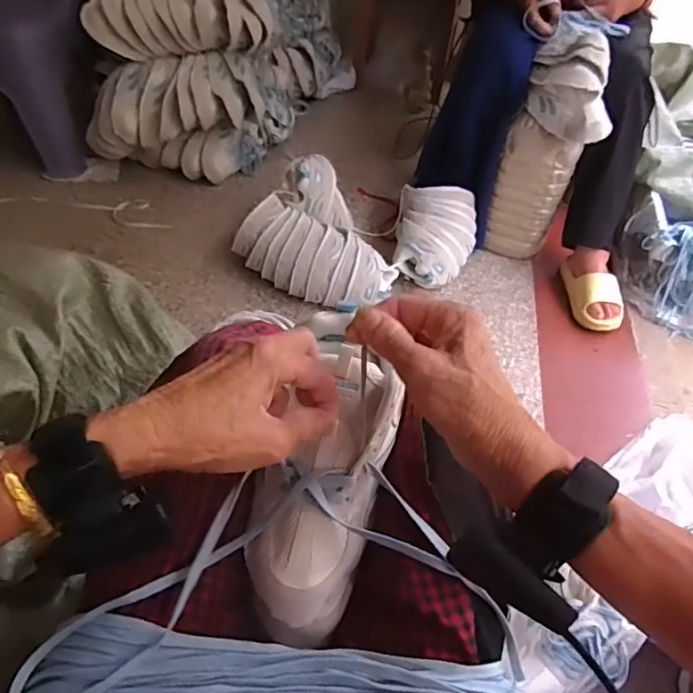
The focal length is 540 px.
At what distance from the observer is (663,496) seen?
85.4 centimetres

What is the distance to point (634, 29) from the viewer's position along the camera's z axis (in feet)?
3.76

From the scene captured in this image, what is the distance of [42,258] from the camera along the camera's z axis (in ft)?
2.71

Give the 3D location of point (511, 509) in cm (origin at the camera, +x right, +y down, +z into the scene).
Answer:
(8.9, 8.8, 28.1)

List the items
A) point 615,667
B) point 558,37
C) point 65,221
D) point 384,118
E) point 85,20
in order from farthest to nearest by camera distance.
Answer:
1. point 384,118
2. point 65,221
3. point 85,20
4. point 558,37
5. point 615,667

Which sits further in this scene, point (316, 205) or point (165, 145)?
point (165, 145)

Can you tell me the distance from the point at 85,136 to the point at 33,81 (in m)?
0.15

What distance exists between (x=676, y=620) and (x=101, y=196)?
60.80 inches

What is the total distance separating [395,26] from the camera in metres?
1.80

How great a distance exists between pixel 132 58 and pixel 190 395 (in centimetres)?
128.3

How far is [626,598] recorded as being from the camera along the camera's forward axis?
250 millimetres

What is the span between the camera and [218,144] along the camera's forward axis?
4.699ft

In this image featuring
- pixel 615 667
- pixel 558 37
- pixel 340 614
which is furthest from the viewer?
pixel 558 37

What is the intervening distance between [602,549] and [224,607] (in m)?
0.28

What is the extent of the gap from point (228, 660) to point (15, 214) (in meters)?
1.38

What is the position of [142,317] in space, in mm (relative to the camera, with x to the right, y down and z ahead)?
(-310, -39, 847)

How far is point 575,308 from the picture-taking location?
1171 millimetres

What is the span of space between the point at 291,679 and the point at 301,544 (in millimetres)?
86

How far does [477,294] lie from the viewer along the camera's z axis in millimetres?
1238

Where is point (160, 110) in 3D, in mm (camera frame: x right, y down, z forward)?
(-432, -544, 1339)

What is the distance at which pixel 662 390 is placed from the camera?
3.419ft

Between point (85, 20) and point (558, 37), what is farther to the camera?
point (85, 20)

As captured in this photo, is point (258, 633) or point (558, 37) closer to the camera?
point (258, 633)
